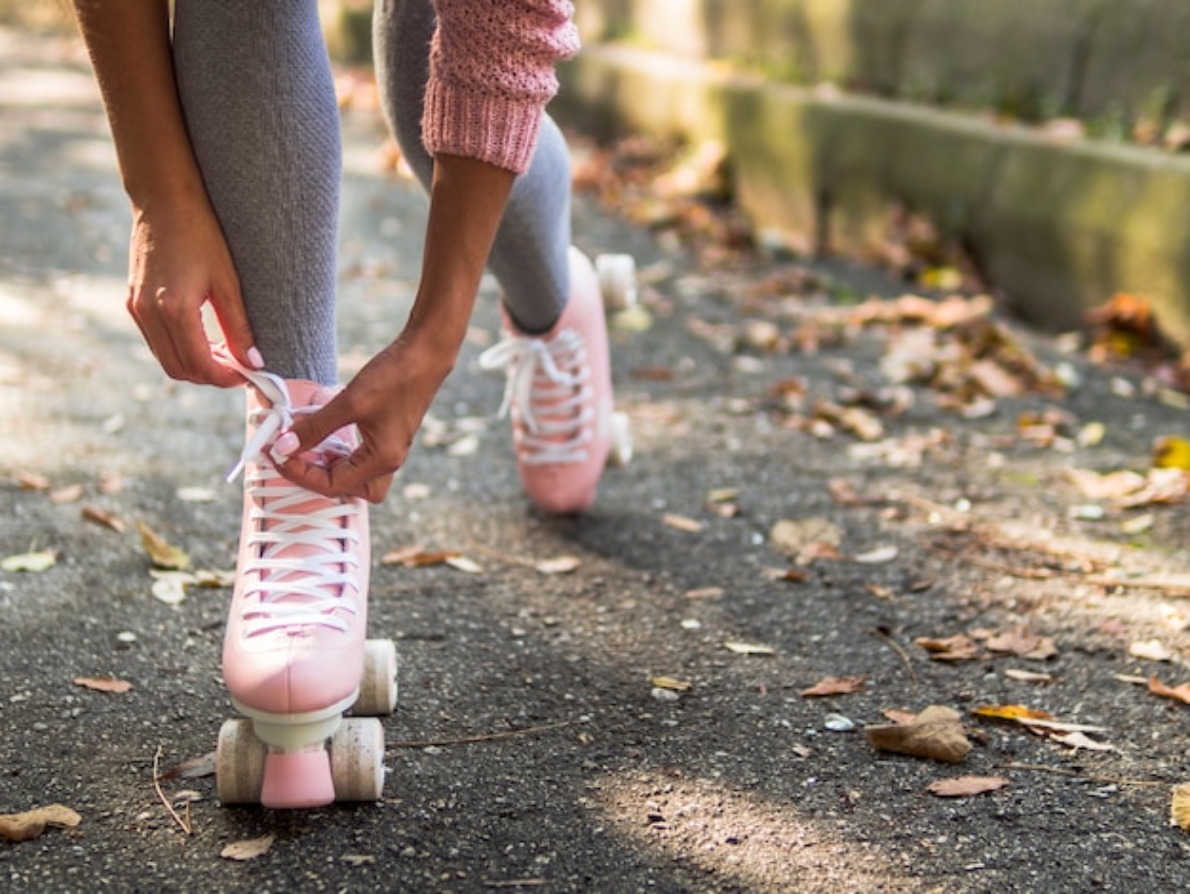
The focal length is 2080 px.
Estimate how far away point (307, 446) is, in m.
1.325
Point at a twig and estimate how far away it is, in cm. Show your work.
Position in the image: (481, 738)
Endpoints: (388, 746), (573, 725)
Apparent size = sqrt((573 - 388)^2 + (746 - 725)^2) = 186 px
Actual size ≈ 12.7 cm
Depth = focal length * actual size / apparent size = 2080 * 12.7 / 186 = 142.0 cm
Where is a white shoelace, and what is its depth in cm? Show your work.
Position in the image: (289, 529)
Endpoints: (263, 373), (308, 624)
Apparent size = sqrt((308 - 263)^2 + (624 - 373)^2) = 255 px
Actual size ≈ 16.8 cm
Depth = focal length * actual size / apparent size = 2080 * 16.8 / 255 = 137.0 cm
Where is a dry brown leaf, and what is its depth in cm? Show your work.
Position in the image: (924, 737)
Endpoints: (867, 737), (966, 737)
Apparent size = 966 - 867 = 99 px
Actual size ≈ 6.7 cm
Depth = focal length * actual size / apparent size = 2080 * 6.7 / 99 = 140.8 cm
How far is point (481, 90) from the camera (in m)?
1.279
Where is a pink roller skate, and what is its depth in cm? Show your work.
Position in the image: (301, 628)
Endpoints: (286, 381), (308, 803)
Apparent size = sqrt((308 - 286)^2 + (803 - 381)^2) = 423 px
Actual size ≈ 27.0 cm
Depth = focal length * actual size / apparent size = 2080 * 27.0 / 423 = 132.8 cm
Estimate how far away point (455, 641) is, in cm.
157.6
